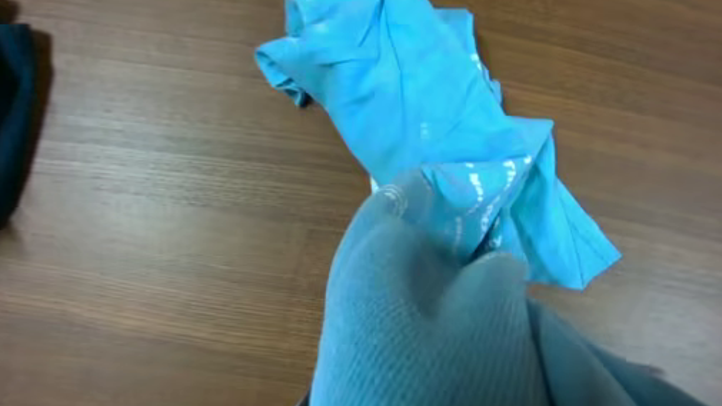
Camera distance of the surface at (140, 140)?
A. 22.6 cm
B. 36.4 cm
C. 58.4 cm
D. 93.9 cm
B.

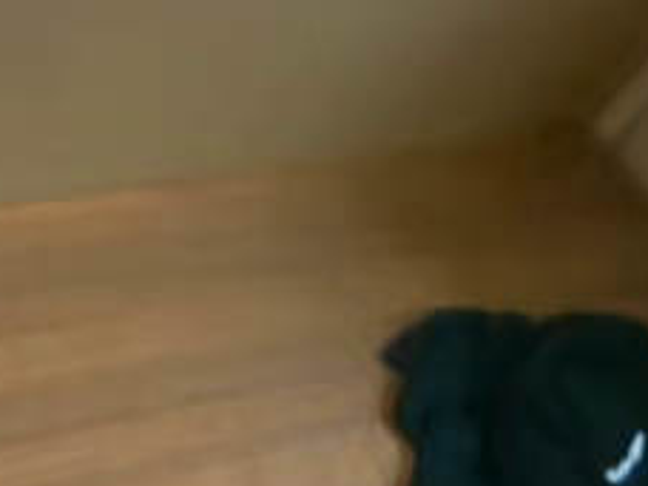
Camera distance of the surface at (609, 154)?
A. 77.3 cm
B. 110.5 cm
B.

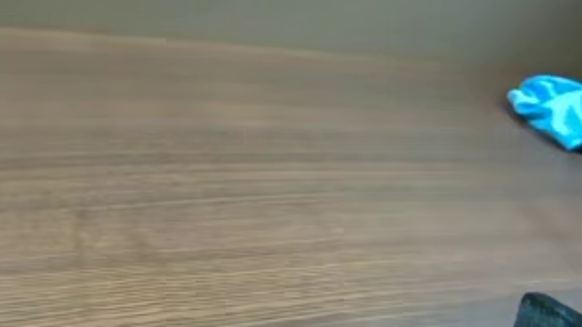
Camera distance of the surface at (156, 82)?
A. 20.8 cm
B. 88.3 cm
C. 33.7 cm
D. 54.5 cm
D.

